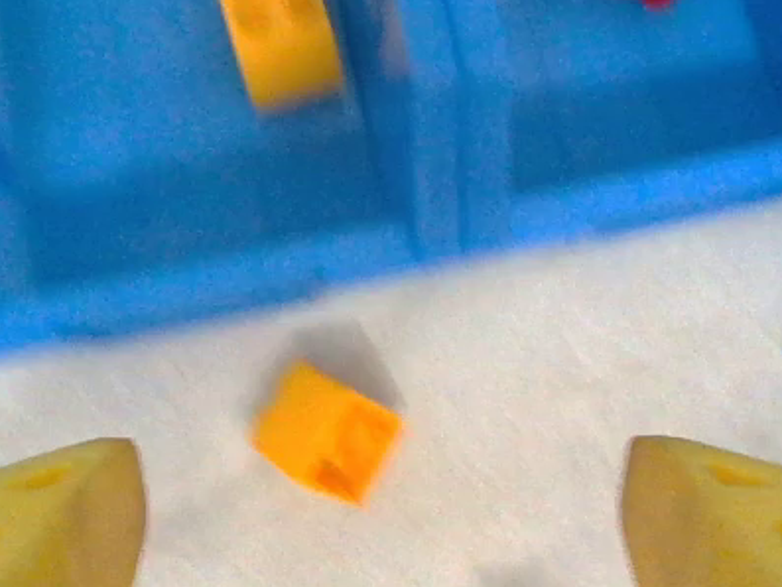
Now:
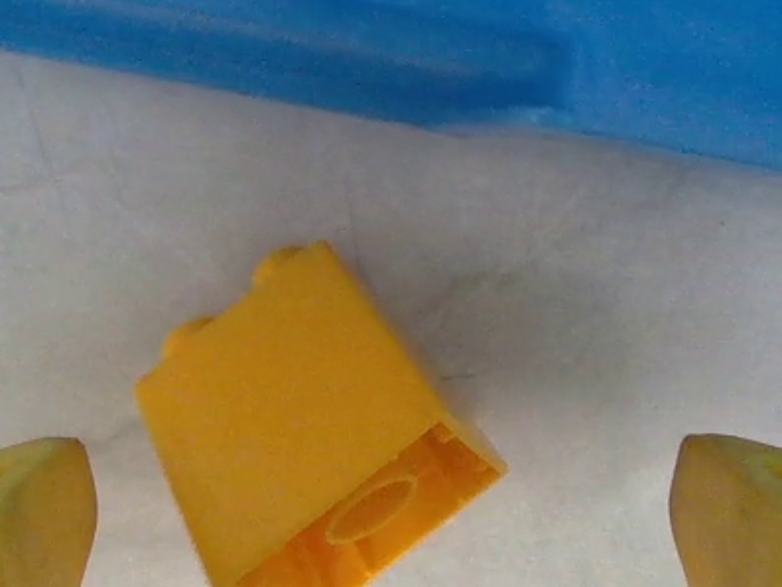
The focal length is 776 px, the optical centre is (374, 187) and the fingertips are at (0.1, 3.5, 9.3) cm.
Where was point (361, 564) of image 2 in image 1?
[360, 480]
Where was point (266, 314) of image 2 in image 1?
[292, 388]
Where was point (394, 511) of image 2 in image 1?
[360, 447]
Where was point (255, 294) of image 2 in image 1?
[287, 383]
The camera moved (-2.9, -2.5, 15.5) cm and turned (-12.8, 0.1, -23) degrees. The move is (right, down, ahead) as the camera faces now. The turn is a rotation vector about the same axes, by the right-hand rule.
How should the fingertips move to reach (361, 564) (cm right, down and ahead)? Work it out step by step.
Match in image 1: (360, 480)
Lens distortion: small
With the camera's turn undone = (360, 480) rotated by (12.8, -0.1, 23) degrees = (285, 272)
Parallax in y = 272 - 564 = -292 px
Pixels from centre = 272 - 187 = 85 px
Depth = (focal length · move down - pixels from centre · move ahead) / parallax = (776 · (-2.5) - 85 · 15.5) / (-292) = (-1940 - 1317.5) / (-292) = -3257.5 / (-292) = 11.2 cm
Right of the camera = (x - centre x) · depth / focal length = (361 - 374) · 11.2 / 776 = -0.2 cm
Down from the camera = (y - centre y) · depth / focal length = (564 - 187) · 11.2 / 776 = 5.4 cm
From the fingertips = (right, down, depth) - fingertips = (-0.2, 5.4, 11.2) - (0.1, 3.5, 9.3) = (-0.3, 1.9, 1.9) cm
Between the fingers? no
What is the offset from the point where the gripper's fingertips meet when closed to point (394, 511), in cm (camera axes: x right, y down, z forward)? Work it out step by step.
Match in image 1: (360, 447)
Lens distortion: small
With the camera's turn undone = (360, 447) rotated by (12.8, -0.1, 23) degrees = (297, 244)
Parallax in y = 244 - 511 = -267 px
Pixels from centre = 244 - 187 = 57 px
Depth = (focal length · move down - pixels from centre · move ahead) / parallax = (776 · (-2.5) - 57 · 15.5) / (-267) = (-1940 - 883.5) / (-267) = -2823.5 / (-267) = 10.6 cm
Right of the camera = (x - centre x) · depth / focal length = (394 - 374) · 10.6 / 776 = 0.3 cm
Down from the camera = (y - centre y) · depth / focal length = (511 - 187) · 10.6 / 776 = 4.4 cm
From the fingertips = (right, down, depth) - fingertips = (0.3, 4.4, 10.6) - (0.1, 3.5, 9.3) = (0.2, 0.9, 1.3) cm
Between the fingers? maybe
